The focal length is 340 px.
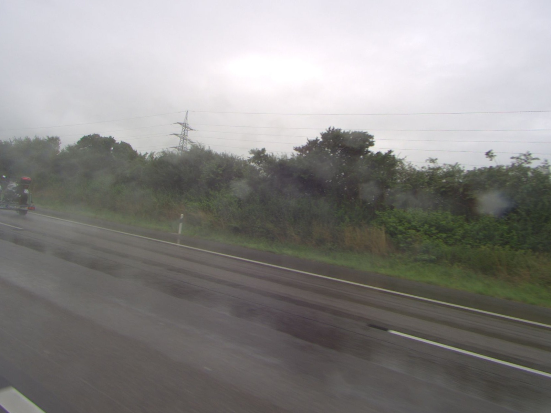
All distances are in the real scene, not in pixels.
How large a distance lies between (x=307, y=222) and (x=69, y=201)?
72.2ft

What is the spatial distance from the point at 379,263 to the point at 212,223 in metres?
10.5

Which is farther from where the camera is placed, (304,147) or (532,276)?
(304,147)

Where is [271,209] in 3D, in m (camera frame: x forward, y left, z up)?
(20.93, 0.23, -0.17)

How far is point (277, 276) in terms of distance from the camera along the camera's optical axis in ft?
28.8

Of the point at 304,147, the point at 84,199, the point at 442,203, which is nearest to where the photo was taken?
the point at 442,203

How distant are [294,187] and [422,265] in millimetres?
10266

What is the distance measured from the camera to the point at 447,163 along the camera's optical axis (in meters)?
19.7

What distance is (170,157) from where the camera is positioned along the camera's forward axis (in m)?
27.7

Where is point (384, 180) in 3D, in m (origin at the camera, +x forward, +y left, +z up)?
(19.80, -6.28, 1.45)

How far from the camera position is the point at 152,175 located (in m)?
28.2

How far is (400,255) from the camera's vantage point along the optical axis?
1595 cm

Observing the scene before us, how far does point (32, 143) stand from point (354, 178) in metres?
40.5

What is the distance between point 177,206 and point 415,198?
15.3 meters

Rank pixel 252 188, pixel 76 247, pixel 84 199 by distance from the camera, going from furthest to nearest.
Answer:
pixel 84 199 → pixel 252 188 → pixel 76 247

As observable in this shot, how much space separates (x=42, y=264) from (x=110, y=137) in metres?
27.9

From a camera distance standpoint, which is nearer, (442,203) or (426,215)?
(426,215)

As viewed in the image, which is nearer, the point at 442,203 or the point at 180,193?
the point at 442,203

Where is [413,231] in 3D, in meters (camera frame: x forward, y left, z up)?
(16.13, -6.46, -1.16)

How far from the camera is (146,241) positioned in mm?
12177

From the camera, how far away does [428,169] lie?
19.4 m

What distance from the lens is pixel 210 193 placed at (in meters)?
24.7

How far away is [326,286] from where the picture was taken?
8.47m
